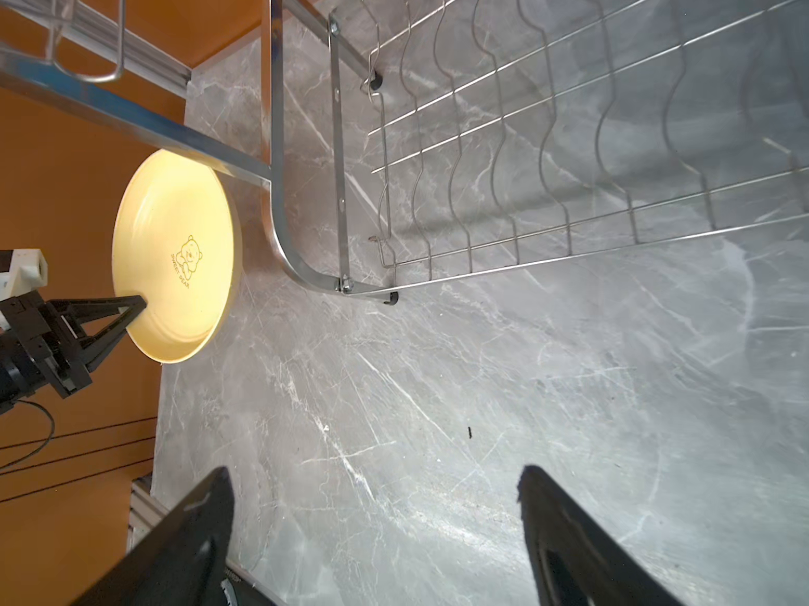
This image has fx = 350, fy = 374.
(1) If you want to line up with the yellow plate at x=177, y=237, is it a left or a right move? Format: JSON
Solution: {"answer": "left"}
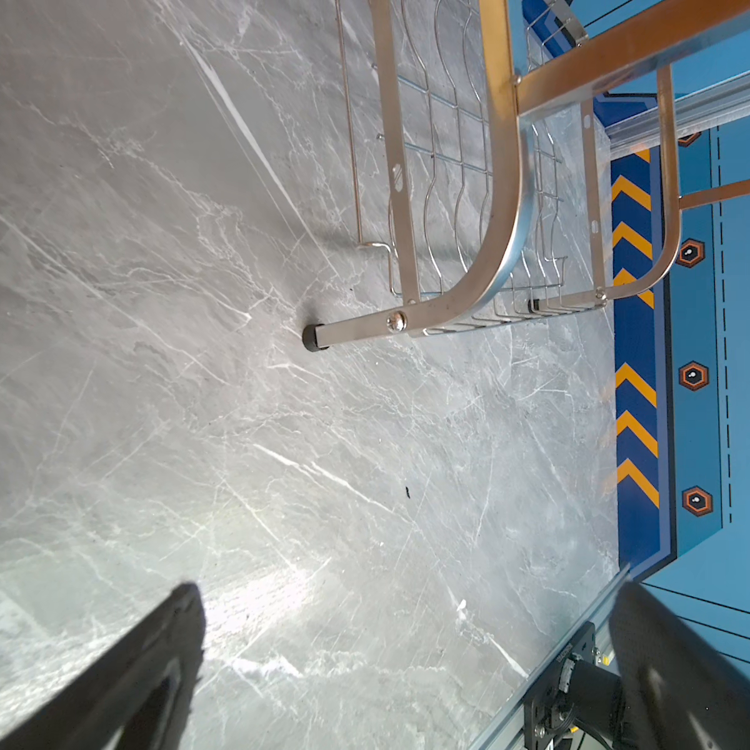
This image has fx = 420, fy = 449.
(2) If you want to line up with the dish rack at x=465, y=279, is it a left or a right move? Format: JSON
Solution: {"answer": "right"}
